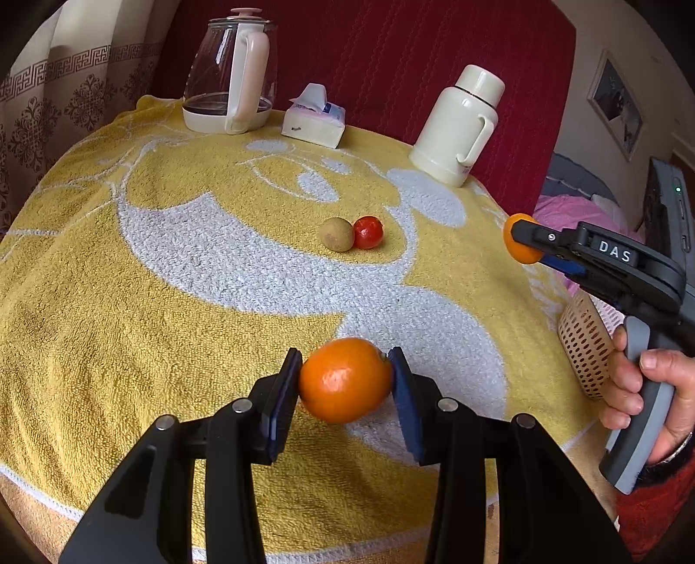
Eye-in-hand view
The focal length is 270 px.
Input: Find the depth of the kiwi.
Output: Close to 20.5 cm.
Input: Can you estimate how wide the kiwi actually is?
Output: Around 2.8 cm across.
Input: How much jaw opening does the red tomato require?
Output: It measures about 2.5 cm.
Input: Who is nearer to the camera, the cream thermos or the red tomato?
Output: The red tomato is closest.
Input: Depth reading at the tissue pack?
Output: 34.9 cm from the camera.
